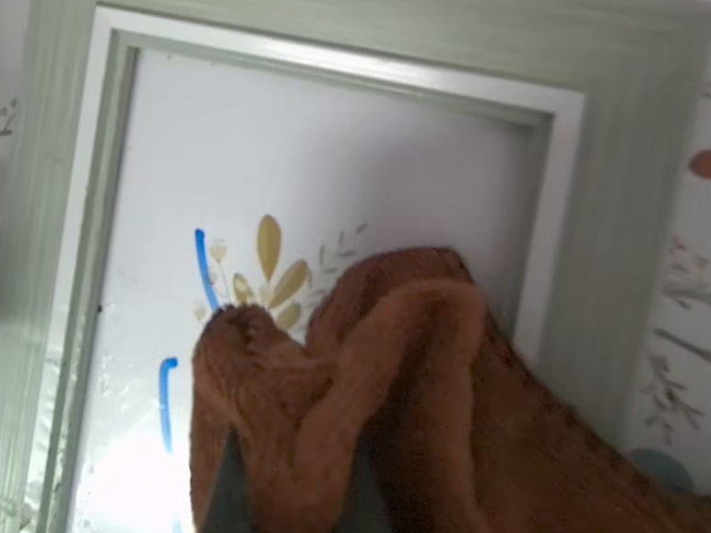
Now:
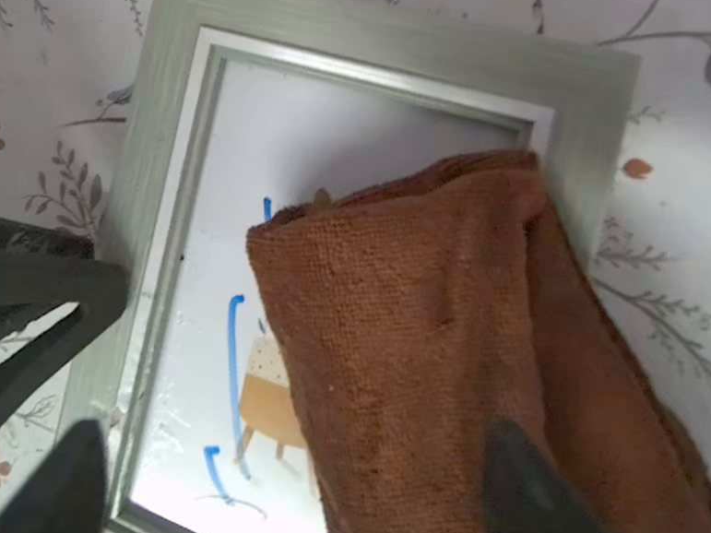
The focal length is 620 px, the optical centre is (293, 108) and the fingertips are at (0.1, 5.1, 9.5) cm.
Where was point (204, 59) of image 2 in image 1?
[104, 50]
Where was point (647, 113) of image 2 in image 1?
out of view
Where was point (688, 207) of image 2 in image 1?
out of view
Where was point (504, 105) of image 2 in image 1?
[510, 91]
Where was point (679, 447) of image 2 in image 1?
out of view
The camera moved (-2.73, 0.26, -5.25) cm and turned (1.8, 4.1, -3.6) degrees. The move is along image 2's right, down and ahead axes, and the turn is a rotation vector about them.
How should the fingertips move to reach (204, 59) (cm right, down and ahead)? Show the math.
Match in image 1: (104, 50)
Lens distortion: small
With the camera's turn undone = (104, 50) rotated by (-1.8, -4.1, 3.6) degrees = (59, 55)
Disparity in x = 59 - 204 = -145 px
Pixels from centre = 59 - 293 = -234 px
Depth = (focal length * move right - pixels from centre * move ahead) / disparity = (620 * (-2.73) - (-234) * (-5.25)) / (-145) = (-1692.6 - 1228.5) / (-145) = -2921.1 / (-145) = 20.1 cm
Right of the camera = (x - centre x) * depth / focal length = (204 - 293) * 20.1 / 620 = -2.9 cm
Down from the camera = (y - centre y) * depth / focal length = (59 - 108) * 20.1 / 620 = -1.6 cm
From the fingertips = (right, down, depth) - fingertips = (-2.9, -1.6, 20.1) - (0.1, 5.1, 9.5) = (-3.0, -6.7, 10.6) cm
Between the fingers? no
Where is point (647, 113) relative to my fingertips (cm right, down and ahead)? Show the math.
Match in image 1: out of view, so can't triangulate
Depth by eye ≈ 17.9 cm
Right of the camera = (x - centre x) * depth / focal length = (647 - 293) * 17.9 / 620 = 10.2 cm
Down from the camera = (y - centre y) * depth / focal length = (113 - 108) * 17.9 / 620 = 0.1 cm
From the fingertips = (right, down, depth) - fingertips = (10.2, 0.1, 17.9) - (0.1, 5.1, 9.5) = (10.1, -5.0, 8.4) cm
Between the fingers? no
